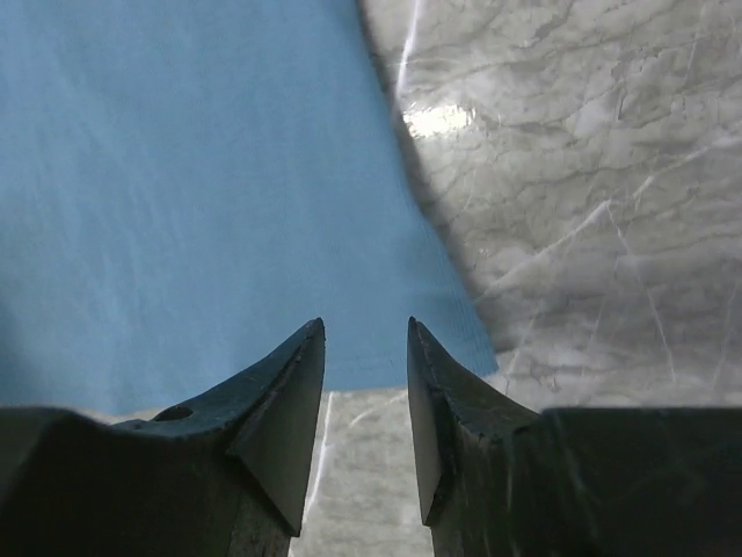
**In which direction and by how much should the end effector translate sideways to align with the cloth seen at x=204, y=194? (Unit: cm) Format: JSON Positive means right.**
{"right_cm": -8.1}

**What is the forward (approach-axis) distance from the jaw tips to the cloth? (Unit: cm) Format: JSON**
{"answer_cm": 9.1}

